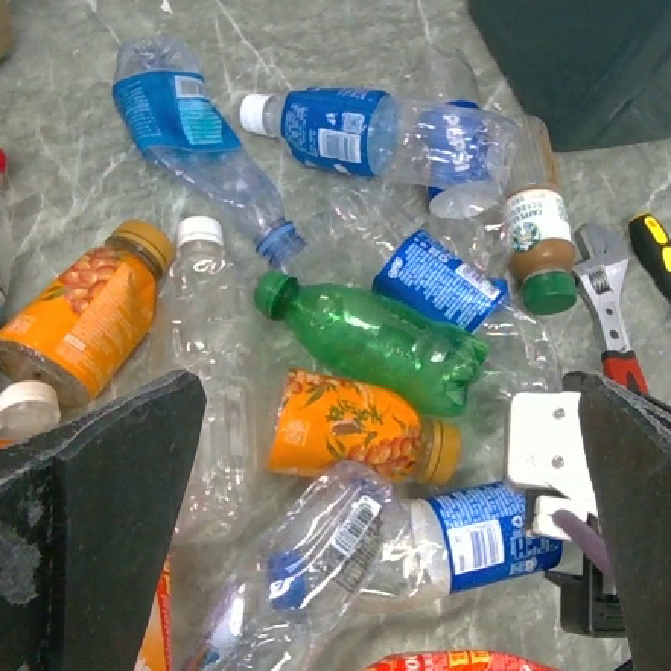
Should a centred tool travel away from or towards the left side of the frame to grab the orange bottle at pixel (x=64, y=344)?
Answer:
towards
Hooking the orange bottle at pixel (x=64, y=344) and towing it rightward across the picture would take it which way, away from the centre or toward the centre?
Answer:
toward the centre
